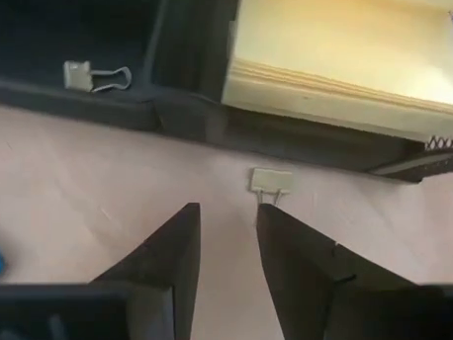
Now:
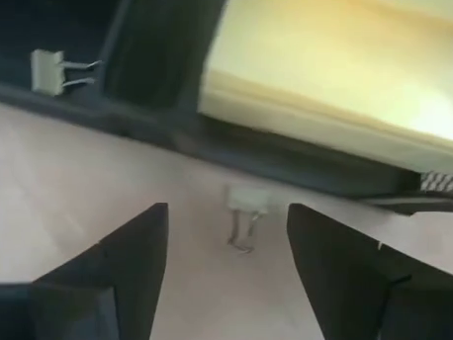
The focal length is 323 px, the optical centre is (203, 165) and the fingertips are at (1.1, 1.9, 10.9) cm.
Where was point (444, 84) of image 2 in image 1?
[436, 59]
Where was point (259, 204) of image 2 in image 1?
[281, 185]
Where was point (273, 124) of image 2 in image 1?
[290, 106]
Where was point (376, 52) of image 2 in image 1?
[373, 37]
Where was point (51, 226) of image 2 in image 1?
[91, 224]
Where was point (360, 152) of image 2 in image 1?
[368, 126]
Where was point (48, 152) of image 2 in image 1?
[83, 154]
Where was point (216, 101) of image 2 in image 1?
[238, 89]
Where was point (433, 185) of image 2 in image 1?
[437, 148]
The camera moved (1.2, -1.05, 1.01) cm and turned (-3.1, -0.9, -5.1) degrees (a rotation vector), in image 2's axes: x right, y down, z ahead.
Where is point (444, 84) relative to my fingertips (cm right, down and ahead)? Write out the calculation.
Match in image 1: (436, 59)
Lens distortion: small
Corrected for the turn = (436, 59) rotated by (3.1, 0.9, 5.1) degrees = (458, 60)
Parallax in y = 60 - 84 = -24 px
Pixels from centre = 60 - 165 = -105 px
Depth = (focal length × move down - pixels from centre × move ahead) / parallax = (323 × (-1.05) - (-105) × 1.01) / (-24) = (-339.15 - (-106.05)) / (-24) = -233.1 / (-24) = 9.7 cm
Right of the camera = (x - centre x) × depth / focal length = (444 - 203) × 9.7 / 323 = 7.2 cm
Down from the camera = (y - centre y) × depth / focal length = (84 - 165) × 9.7 / 323 = -2.4 cm
Offset = (right, down, depth) - fingertips = (7.2, -2.4, 9.7) - (1.1, 1.9, 10.9) = (6.1, -4.3, -1.2) cm
Is that point where the fingertips would close? no
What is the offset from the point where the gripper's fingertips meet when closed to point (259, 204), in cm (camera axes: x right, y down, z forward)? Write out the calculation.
Match in image 1: (281, 185)
Lens distortion: small
Corrected for the turn = (281, 185) rotated by (3.1, 0.9, 5.1) degrees = (285, 175)
Parallax in y = 175 - 204 = -29 px
Pixels from centre = 175 - 165 = 10 px
Depth = (focal length × move down - pixels from centre × move ahead) / parallax = (323 × (-1.05) - 10 × 1.01) / (-29) = (-339.15 - 10.1) / (-29) = -349.25 / (-29) = 12.0 cm
Right of the camera = (x - centre x) × depth / focal length = (259 - 203) × 12.0 / 323 = 2.1 cm
Down from the camera = (y - centre y) × depth / focal length = (204 - 165) × 12.0 / 323 = 1.4 cm
Offset = (right, down, depth) - fingertips = (2.1, 1.4, 12.0) - (1.1, 1.9, 10.9) = (1.0, -0.5, 1.1) cm
Is that point where the fingertips would close? maybe
